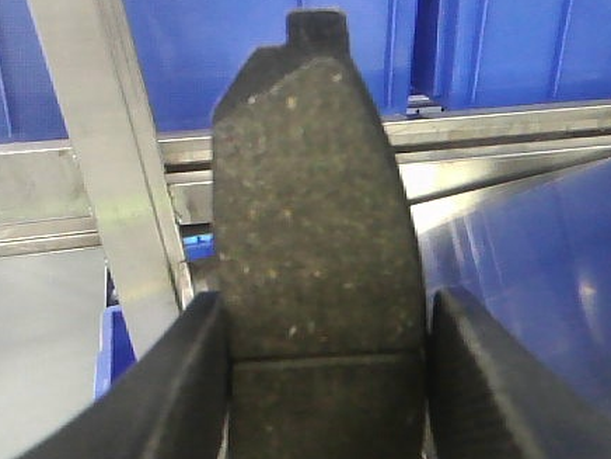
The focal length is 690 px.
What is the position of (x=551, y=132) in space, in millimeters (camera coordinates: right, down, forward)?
(266, -104, 731)

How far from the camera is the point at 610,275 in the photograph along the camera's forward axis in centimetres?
51.2

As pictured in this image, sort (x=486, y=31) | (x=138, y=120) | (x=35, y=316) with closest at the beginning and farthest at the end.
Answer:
1. (x=138, y=120)
2. (x=486, y=31)
3. (x=35, y=316)

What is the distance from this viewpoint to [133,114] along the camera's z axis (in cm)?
55.7

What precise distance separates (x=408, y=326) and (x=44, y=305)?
2.226 metres

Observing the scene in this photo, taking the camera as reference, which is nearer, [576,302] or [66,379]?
[576,302]

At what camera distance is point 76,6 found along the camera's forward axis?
510mm

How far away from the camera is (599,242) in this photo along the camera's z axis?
554mm

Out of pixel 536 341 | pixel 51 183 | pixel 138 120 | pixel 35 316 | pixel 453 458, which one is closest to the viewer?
pixel 453 458

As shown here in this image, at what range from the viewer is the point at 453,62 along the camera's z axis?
2.367ft

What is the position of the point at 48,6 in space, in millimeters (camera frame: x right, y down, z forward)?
(-189, -164, 506)

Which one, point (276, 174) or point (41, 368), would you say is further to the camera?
point (41, 368)

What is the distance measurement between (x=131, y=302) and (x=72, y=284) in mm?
1734

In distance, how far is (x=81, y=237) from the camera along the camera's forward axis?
659 mm

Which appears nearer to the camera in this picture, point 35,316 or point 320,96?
point 320,96

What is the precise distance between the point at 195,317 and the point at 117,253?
513mm

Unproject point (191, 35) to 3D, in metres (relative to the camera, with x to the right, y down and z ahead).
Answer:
(-0.113, -0.192, 0.676)

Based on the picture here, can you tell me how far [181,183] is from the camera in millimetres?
605

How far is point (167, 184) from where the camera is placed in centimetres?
59.4

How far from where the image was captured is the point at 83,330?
202.5 cm

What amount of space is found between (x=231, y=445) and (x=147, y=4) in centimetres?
60.3

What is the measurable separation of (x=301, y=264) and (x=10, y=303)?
2299 mm
